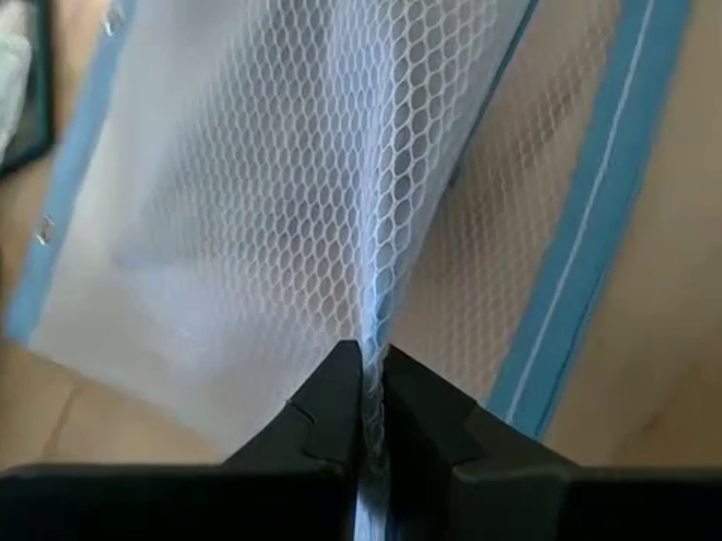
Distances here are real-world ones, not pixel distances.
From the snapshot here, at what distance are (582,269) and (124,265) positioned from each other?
184 millimetres

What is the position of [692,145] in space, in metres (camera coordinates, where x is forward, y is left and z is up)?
(0.144, -0.093, 0.035)

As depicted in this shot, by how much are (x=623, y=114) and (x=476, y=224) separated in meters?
0.05

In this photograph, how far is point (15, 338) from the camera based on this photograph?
24.8 cm

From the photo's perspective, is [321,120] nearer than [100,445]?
Yes

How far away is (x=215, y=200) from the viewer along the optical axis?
7.42 inches

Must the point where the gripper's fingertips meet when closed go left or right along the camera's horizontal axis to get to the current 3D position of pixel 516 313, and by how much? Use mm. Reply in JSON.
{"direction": "right", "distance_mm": 47}

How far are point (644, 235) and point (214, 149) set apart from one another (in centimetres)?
15.1

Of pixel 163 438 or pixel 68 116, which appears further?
pixel 68 116

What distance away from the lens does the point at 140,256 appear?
207 millimetres

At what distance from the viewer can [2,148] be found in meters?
0.27

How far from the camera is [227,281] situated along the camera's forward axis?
0.600 ft

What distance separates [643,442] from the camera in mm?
139

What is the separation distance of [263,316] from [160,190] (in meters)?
0.08

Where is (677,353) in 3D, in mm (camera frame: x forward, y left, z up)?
(139, -86, -23)

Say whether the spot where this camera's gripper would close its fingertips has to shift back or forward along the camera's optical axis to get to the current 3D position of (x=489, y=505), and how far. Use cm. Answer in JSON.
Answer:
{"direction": "back", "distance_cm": 6.0}

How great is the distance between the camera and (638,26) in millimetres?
153

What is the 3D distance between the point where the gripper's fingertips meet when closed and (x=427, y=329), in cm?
5.5

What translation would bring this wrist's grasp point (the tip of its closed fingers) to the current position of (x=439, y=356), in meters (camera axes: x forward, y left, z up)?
(0.048, -0.024, -0.008)

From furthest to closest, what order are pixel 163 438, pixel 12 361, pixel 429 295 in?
1. pixel 12 361
2. pixel 163 438
3. pixel 429 295

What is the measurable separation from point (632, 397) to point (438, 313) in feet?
0.19

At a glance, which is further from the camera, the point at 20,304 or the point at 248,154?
the point at 20,304

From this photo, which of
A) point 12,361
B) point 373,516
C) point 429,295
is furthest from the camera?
point 12,361

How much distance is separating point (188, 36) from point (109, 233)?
0.312ft

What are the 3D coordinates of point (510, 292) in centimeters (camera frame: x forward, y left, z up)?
(15.5, -4.6, -0.7)

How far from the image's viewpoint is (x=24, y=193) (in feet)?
0.87

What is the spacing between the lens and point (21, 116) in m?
0.26
